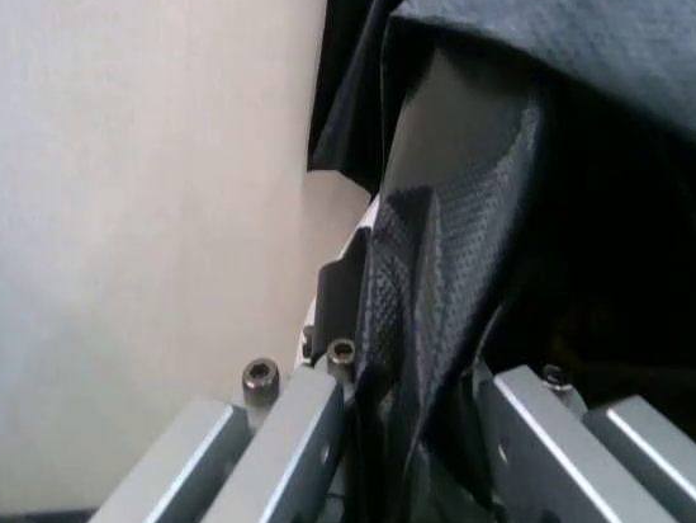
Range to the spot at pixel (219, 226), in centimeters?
35cm

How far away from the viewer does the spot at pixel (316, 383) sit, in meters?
0.08m

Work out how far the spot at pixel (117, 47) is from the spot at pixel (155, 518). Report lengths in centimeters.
29cm

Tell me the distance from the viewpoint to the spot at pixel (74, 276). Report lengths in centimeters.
34cm

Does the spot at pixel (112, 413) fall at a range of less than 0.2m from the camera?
no

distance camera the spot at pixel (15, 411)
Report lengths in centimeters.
39cm

